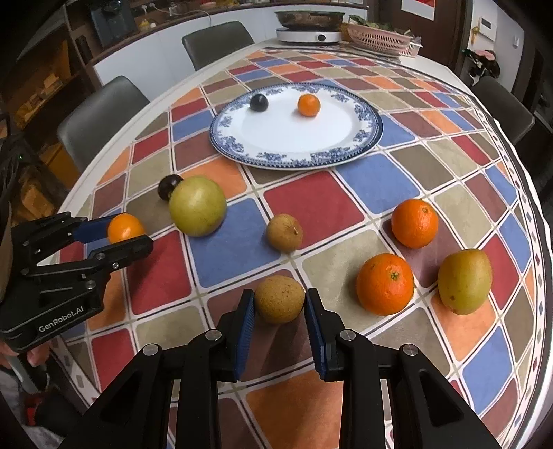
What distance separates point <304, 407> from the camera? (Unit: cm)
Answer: 10.9 cm
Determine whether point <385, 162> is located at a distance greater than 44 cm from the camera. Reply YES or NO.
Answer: NO
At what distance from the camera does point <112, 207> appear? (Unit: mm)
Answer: 214 mm
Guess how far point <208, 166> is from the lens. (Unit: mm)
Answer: 221 mm
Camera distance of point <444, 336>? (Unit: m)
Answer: 0.116 m
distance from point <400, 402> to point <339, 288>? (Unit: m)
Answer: 0.102 m
